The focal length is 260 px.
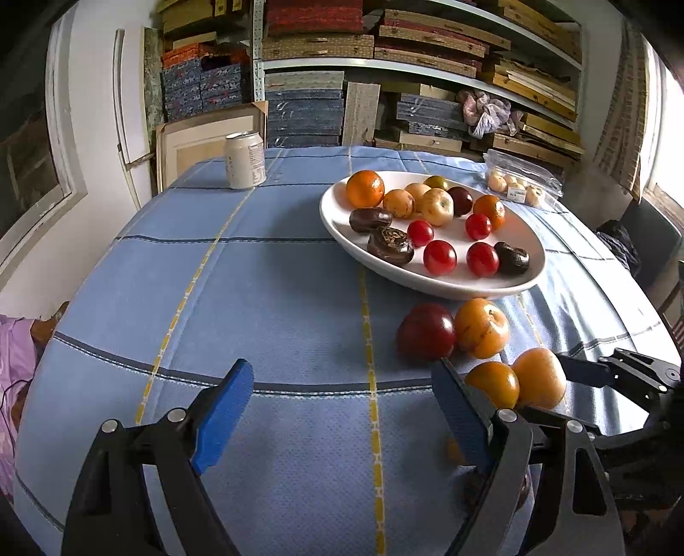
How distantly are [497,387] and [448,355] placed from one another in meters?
0.040

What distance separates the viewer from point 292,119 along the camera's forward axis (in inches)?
43.32

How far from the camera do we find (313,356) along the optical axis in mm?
173

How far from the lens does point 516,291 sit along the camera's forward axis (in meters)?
0.173

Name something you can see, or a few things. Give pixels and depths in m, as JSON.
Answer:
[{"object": "orange fruit", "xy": [482, 327], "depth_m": 0.151}, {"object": "dark red plum", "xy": [426, 332], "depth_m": 0.153}, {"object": "white oval plate", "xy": [342, 223], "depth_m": 0.271}, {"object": "white drink can", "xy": [245, 159], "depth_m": 0.338}, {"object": "tan fruit", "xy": [540, 377], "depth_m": 0.123}]

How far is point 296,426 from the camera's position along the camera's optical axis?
13.7 cm

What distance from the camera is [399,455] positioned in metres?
0.126

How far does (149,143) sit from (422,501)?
5.573 ft

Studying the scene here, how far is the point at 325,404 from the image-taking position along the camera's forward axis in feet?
0.487

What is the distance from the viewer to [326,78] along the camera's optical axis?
965 mm

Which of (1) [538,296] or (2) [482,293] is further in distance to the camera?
(1) [538,296]

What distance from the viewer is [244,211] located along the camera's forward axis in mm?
318

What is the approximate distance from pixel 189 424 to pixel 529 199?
588 millimetres

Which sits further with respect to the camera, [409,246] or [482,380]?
[409,246]

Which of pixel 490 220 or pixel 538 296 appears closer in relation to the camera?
pixel 538 296

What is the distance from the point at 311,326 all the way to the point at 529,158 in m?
1.580

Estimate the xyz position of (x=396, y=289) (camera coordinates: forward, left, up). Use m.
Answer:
(0.222, -0.045, 0.001)

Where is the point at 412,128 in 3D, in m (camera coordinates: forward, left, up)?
(1.106, -0.347, 0.814)
